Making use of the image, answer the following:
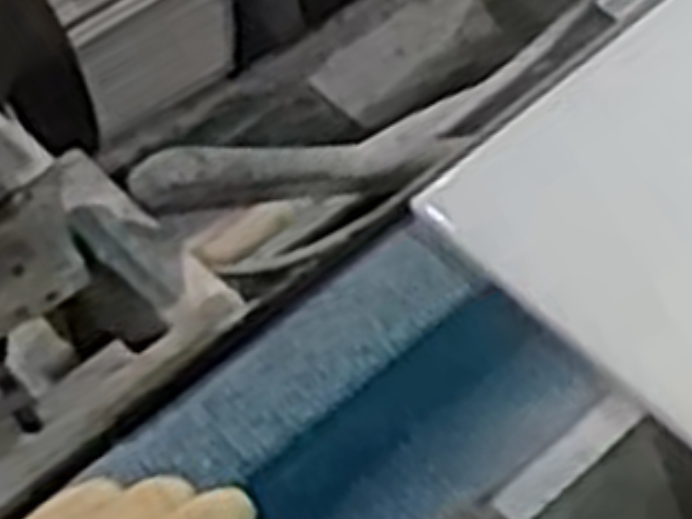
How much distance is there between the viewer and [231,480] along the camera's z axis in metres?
0.70

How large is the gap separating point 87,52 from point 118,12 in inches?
1.13

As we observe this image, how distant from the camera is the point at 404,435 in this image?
706mm

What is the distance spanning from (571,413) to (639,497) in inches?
3.90

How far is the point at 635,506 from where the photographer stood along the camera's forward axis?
31.11 inches

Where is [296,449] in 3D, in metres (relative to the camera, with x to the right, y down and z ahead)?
(-0.020, 0.076, 0.704)

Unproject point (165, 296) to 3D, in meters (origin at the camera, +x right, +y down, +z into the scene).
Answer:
(-0.081, 0.016, 0.789)

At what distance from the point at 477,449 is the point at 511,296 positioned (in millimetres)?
70

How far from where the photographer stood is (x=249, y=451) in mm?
708

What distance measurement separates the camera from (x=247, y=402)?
0.72m

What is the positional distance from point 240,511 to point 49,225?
0.14 m

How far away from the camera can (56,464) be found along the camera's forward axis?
736 mm

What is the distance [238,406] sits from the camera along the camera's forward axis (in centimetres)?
71.7

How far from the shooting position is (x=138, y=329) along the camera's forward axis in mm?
788

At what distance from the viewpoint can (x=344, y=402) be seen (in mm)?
715

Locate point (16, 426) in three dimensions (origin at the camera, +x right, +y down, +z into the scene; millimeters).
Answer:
(-140, 71, 756)
